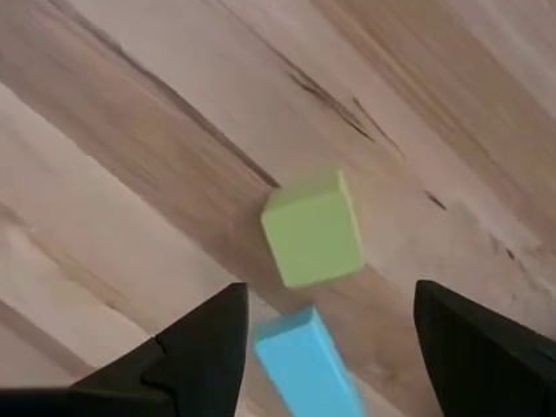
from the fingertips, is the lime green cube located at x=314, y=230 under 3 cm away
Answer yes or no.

no

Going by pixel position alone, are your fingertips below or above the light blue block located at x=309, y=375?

above

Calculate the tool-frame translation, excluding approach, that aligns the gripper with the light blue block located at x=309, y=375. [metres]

0.005 m to the left and 0.071 m down

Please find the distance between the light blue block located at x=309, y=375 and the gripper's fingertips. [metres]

0.091 m

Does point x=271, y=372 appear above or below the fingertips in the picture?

below

